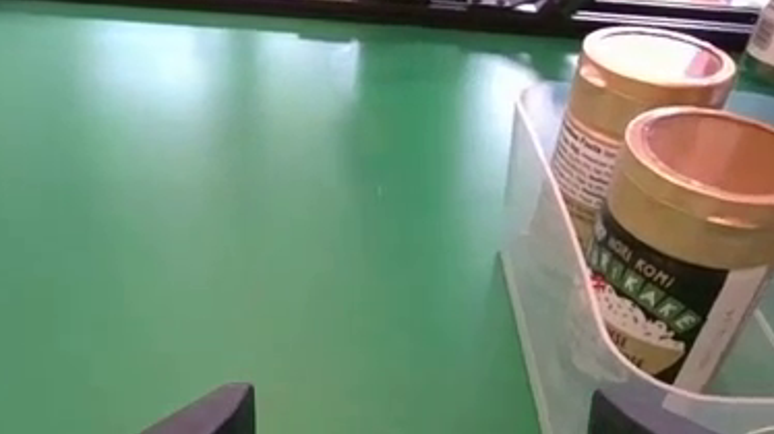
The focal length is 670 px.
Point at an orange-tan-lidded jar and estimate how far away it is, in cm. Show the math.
Position in the image: (721, 220)
Edge pixels: (611, 190), (764, 281)
Apparent size = sqrt((764 - 611)^2 + (281 - 190)^2) = 178 px
Physical size ≈ 5.1 cm
Depth = focal length * physical size / apparent size = 670 * 5.1 / 178 = 19.2 cm
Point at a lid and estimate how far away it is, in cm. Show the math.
Position in the image: (652, 63)
Edge pixels: (581, 61), (732, 67)
Apparent size = sqrt((732 - 581)^2 + (67 - 61)^2) = 151 px
Physical size ≈ 5.1 cm
Depth = focal length * physical size / apparent size = 670 * 5.1 / 151 = 22.6 cm
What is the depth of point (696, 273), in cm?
18.9
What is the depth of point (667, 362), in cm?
21.2
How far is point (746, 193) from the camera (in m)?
0.19
